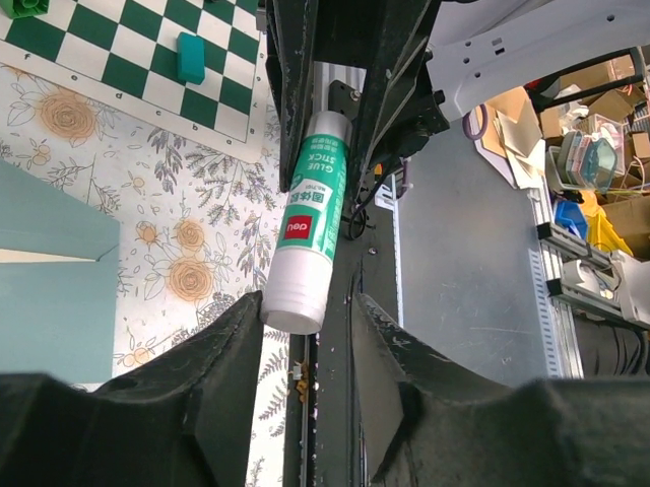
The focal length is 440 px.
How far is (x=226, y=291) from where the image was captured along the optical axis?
0.41m

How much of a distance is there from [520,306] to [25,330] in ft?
2.21

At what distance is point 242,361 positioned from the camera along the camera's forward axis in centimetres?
10.2

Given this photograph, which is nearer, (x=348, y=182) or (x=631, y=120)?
(x=348, y=182)

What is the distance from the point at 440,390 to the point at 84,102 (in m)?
0.41

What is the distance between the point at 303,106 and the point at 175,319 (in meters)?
0.27

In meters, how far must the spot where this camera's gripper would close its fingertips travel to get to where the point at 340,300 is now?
0.34

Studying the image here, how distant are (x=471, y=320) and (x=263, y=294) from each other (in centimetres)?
54.4

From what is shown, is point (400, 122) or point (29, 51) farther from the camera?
point (400, 122)

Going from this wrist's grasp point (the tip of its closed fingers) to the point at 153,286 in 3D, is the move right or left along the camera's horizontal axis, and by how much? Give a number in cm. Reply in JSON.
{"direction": "left", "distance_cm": 13.9}

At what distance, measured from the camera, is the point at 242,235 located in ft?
1.42

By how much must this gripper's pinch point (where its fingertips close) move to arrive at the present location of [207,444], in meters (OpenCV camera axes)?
(-0.012, 0.012, -0.079)

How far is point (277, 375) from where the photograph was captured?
0.41 metres

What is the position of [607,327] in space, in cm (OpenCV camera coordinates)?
(60.4, 17.9, 94.2)

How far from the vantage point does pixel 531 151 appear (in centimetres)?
85.9

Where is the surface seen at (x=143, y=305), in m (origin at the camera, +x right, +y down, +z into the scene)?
(-0.150, 0.052, 0.355)

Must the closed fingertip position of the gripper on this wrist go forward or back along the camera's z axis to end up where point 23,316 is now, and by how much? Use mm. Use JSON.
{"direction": "forward", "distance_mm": 153}

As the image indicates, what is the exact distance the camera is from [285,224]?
0.14m

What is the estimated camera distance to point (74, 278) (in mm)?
329

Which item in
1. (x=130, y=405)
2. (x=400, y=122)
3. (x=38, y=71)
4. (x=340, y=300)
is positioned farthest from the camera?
(x=340, y=300)

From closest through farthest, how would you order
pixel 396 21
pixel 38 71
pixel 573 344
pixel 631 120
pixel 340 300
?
pixel 396 21 < pixel 38 71 < pixel 340 300 < pixel 573 344 < pixel 631 120

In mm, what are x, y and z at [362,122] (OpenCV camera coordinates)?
(13, -43, 155)

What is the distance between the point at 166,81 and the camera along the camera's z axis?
17.01 inches

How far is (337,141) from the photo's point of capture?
158mm

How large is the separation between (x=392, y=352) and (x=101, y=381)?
303mm

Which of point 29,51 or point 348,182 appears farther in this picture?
point 29,51

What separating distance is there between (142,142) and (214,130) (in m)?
0.08
